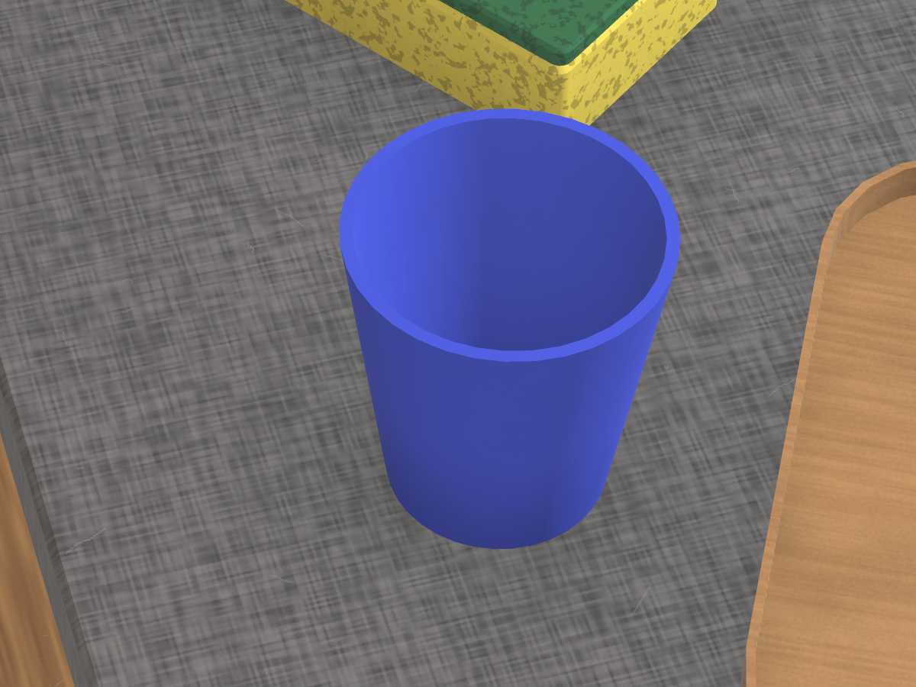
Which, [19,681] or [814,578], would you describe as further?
[19,681]

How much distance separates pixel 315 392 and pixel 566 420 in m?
0.091

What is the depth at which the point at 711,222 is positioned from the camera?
0.918 meters

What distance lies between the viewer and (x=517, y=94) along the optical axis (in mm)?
922

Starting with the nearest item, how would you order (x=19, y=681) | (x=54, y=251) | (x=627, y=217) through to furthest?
(x=627, y=217) → (x=54, y=251) → (x=19, y=681)

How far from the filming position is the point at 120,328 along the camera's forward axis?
0.890 m

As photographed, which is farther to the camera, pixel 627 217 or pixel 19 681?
pixel 19 681

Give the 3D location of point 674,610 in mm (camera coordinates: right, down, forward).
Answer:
(49, 60, 840)

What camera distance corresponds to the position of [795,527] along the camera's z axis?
85.2 centimetres

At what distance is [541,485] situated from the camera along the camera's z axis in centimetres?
82.8

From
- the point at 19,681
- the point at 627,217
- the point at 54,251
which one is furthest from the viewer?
the point at 19,681

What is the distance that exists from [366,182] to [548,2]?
0.118 m

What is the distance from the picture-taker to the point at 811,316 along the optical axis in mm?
881

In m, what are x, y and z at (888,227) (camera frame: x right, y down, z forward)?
(0.106, -0.028, 0.914)

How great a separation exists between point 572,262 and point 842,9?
155mm

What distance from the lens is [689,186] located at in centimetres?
92.5

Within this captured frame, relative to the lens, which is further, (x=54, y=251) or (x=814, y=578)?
(x=54, y=251)

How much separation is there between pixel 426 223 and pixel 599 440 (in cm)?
6.4

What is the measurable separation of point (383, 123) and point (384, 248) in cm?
11.0

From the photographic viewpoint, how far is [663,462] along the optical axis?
2.847ft

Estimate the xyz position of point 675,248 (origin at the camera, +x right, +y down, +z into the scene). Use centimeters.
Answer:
(4.7, -2.1, 80.4)

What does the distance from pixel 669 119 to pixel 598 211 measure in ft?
0.361

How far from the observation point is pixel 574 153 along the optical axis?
83.0cm
